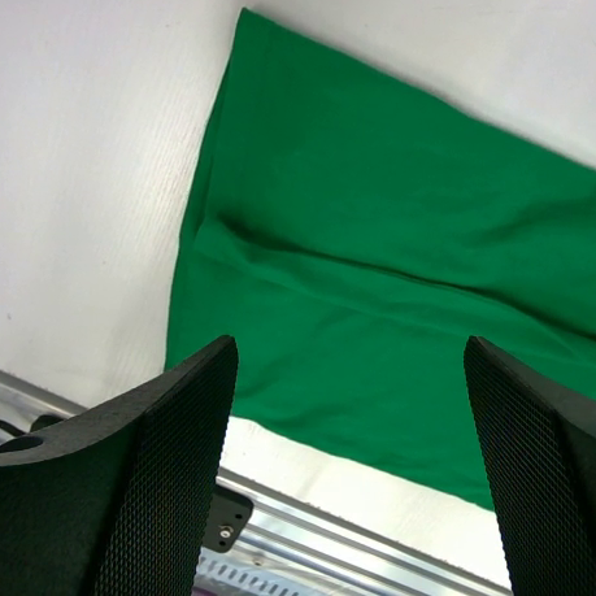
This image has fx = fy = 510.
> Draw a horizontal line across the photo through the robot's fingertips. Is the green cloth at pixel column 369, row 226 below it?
No.
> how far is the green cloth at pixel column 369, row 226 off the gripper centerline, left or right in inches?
That's 0.4 inches right.
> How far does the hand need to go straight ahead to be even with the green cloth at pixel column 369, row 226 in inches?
6.5 inches forward.
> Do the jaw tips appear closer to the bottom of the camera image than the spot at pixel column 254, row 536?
No.
